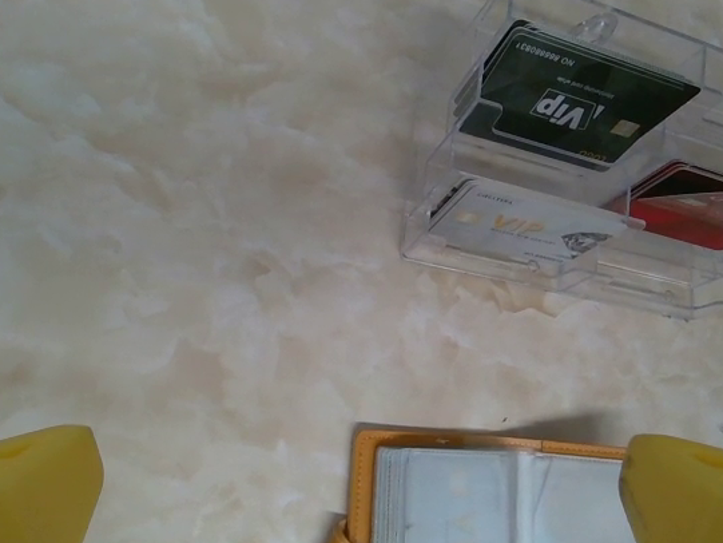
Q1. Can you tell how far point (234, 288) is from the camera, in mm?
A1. 253 mm

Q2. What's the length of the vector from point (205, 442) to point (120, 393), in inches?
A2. 1.7 in

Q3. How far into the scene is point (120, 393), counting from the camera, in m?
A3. 0.230 m

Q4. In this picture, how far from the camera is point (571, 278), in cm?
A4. 30.8 cm

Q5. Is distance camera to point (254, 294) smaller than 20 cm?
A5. No

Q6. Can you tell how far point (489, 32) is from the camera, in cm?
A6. 22.6 cm

